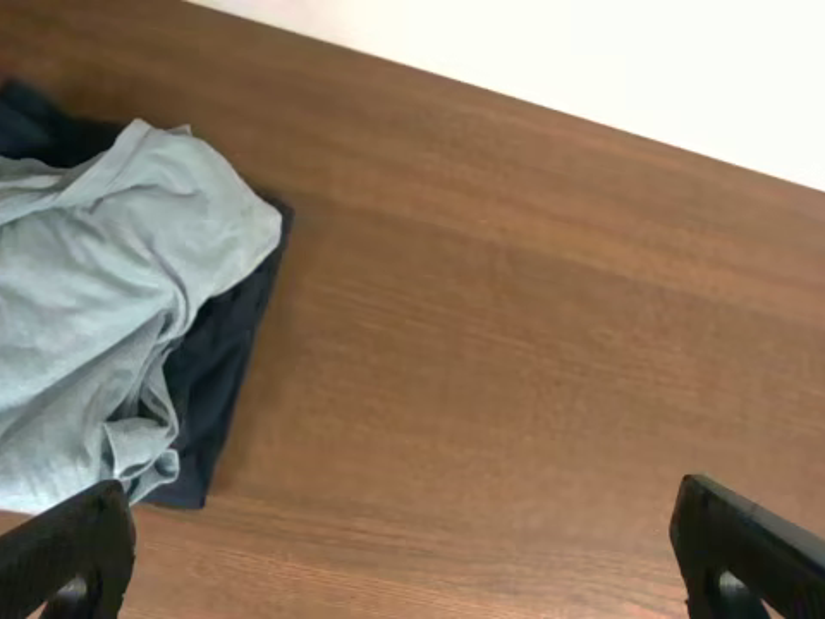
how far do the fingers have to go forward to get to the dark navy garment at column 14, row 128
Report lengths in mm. 327 mm
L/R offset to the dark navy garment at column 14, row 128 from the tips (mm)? left by 272 mm
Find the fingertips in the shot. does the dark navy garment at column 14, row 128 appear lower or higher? higher
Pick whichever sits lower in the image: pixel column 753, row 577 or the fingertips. pixel column 753, row 577
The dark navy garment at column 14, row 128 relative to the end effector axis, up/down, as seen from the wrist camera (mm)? up by 18 mm
